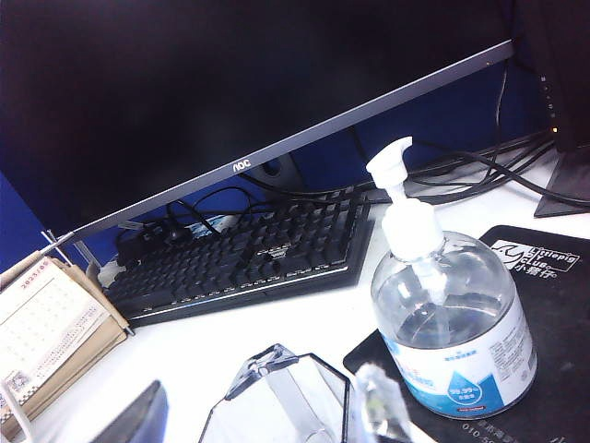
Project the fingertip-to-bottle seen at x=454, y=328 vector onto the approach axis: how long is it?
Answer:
104 mm
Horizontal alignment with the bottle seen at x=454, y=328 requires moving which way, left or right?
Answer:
Right
